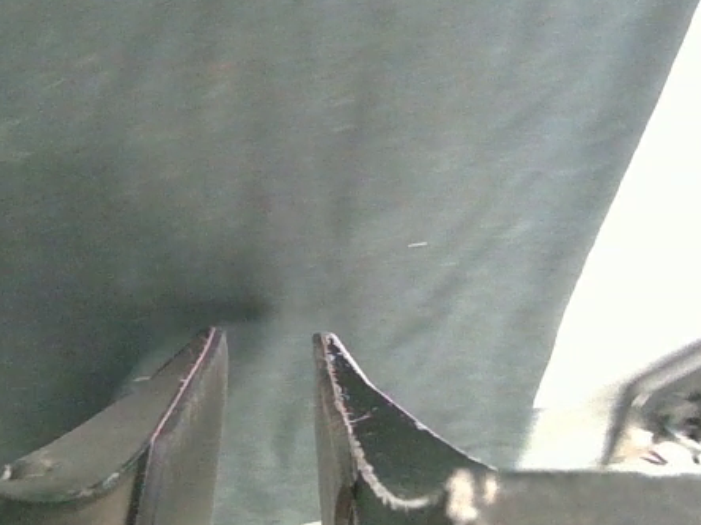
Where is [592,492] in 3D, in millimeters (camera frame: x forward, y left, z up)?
(35, -13, -12)

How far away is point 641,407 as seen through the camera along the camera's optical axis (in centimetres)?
36.2

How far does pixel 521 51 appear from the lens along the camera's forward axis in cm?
18.1

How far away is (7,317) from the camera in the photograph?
0.418 feet

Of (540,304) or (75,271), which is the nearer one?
(75,271)

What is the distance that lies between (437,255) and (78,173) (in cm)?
11.9

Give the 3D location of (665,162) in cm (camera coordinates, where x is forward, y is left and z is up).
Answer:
(26.5, -13.1, 4.2)

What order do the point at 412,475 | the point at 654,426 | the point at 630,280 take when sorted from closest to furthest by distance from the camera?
1. the point at 412,475
2. the point at 630,280
3. the point at 654,426

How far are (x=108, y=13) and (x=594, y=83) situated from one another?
6.33 inches

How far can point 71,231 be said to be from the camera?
0.414 ft

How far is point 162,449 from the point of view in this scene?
79 millimetres

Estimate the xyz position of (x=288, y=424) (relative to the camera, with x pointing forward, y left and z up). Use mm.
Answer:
(201, 20, -52)

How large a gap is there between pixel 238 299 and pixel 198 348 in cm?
3.7

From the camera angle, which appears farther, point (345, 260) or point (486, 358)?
point (486, 358)

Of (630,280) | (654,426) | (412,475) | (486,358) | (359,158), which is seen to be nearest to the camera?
(412,475)

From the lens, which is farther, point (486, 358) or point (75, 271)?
point (486, 358)

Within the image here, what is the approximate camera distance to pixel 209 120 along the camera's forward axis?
13.3cm

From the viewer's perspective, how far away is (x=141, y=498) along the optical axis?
0.223 feet

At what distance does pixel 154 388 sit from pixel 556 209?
176mm

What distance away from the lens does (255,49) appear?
131 millimetres

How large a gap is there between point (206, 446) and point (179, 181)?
0.191 feet

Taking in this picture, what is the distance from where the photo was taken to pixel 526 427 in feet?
1.019

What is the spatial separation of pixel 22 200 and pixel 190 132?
3.7 centimetres
